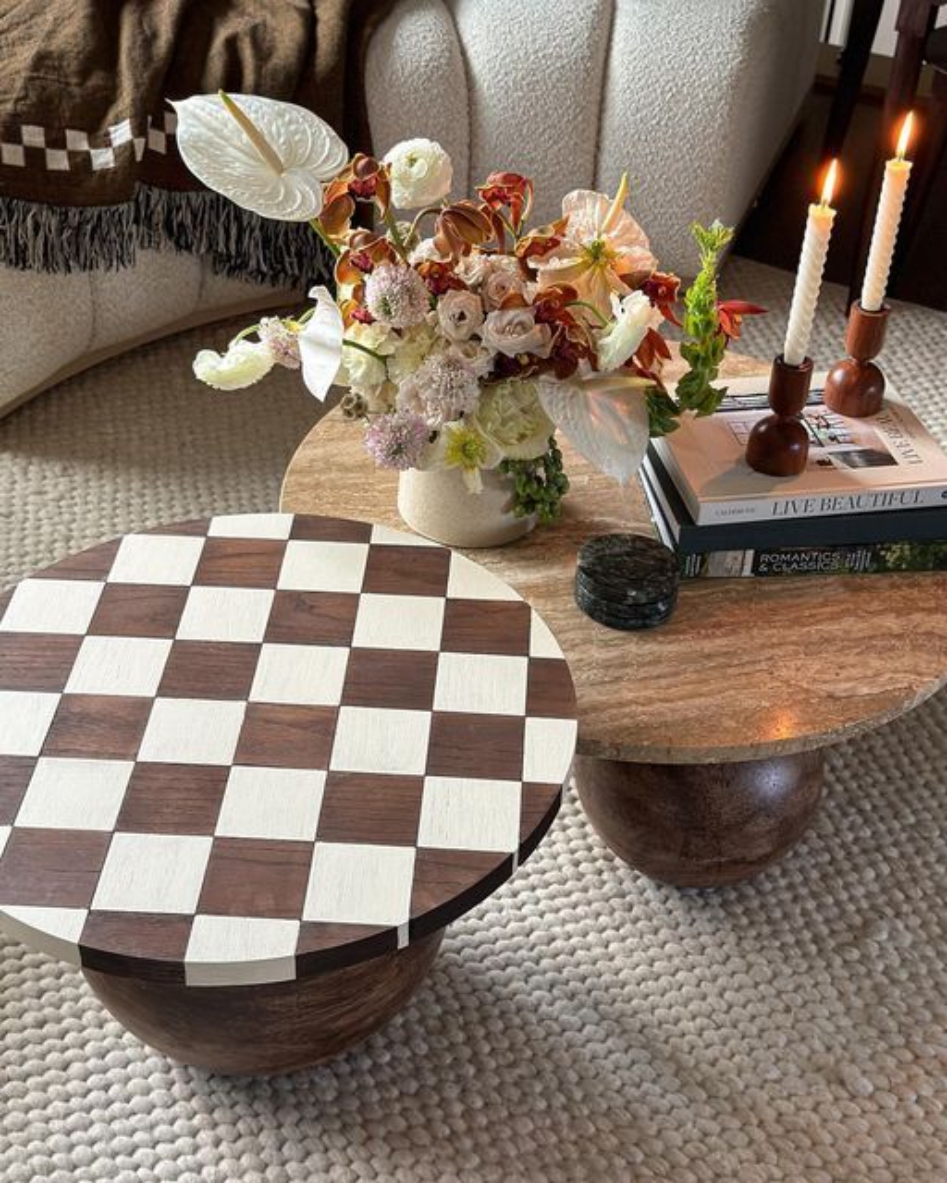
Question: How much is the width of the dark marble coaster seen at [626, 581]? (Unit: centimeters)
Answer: 9.5cm

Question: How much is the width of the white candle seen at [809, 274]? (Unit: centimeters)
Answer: 2.2cm

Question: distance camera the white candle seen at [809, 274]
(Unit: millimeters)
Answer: 2097mm

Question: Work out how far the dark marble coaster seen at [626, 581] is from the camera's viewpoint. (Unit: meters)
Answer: 2.123m

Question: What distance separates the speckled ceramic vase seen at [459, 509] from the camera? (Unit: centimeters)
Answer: 220.2cm

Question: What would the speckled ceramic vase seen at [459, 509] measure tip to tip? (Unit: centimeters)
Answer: 13.4cm

